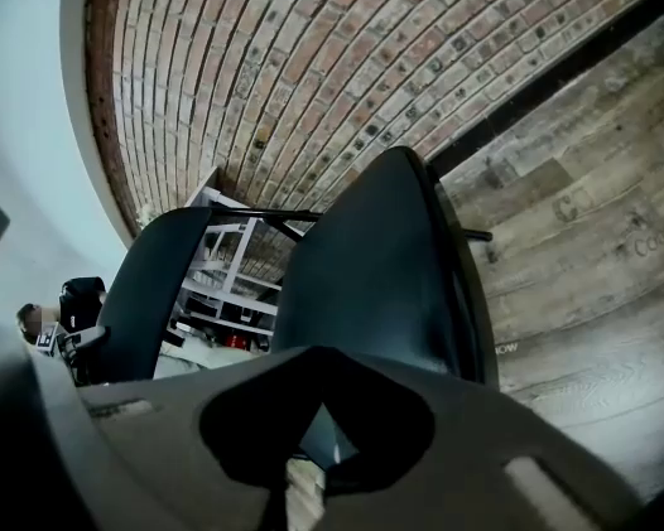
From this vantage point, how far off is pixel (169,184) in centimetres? From where the picture was taken, pixel (169,184) is about 72.5 centimetres away.
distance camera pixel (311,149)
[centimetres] The camera sees pixel (311,149) at a depth of 58.6 centimetres.
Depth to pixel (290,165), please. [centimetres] The depth of pixel (290,165) is 64.9 centimetres.
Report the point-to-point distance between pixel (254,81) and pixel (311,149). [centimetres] The actual distance between pixel (254,81) and pixel (311,149) is close to 28.3 centimetres.
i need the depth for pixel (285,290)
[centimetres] The depth of pixel (285,290) is 40.7 centimetres.
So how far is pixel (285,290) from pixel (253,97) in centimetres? Between pixel (285,290) and pixel (253,97), the distance is 57.2 centimetres.
